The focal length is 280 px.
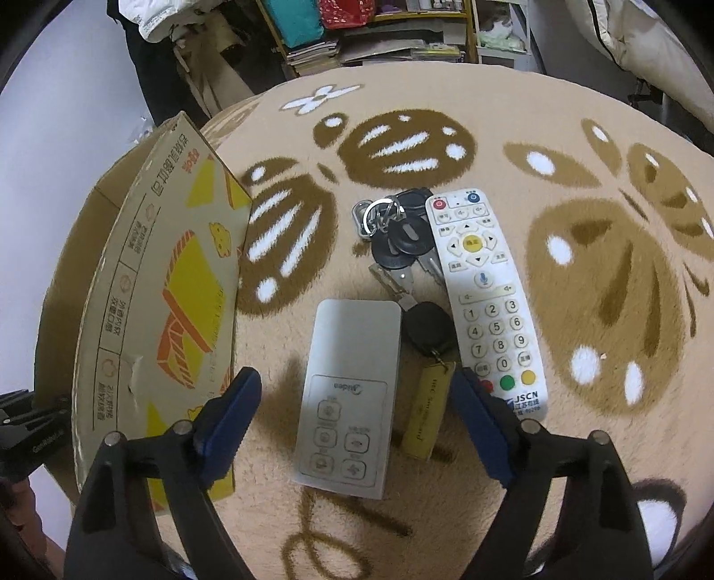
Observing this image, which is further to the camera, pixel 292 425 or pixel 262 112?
pixel 262 112

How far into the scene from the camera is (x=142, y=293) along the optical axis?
103 mm

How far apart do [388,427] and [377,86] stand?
13.99 inches

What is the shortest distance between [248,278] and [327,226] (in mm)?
70

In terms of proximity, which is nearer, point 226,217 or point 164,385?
point 164,385

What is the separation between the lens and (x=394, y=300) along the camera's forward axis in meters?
0.16

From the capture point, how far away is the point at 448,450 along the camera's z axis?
0.12 metres

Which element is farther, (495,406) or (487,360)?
(487,360)

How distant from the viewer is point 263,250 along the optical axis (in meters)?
0.20

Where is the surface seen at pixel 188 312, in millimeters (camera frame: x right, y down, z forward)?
(-97, 10, 137)

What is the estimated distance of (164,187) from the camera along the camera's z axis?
0.396ft

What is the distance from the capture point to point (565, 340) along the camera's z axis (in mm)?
125

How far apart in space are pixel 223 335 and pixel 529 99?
0.39 metres

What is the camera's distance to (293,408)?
0.494 ft

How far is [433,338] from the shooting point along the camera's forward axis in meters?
0.14

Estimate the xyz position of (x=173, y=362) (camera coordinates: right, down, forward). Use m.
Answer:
(-0.097, 0.035, 0.118)

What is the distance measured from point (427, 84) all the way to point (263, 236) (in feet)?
0.87
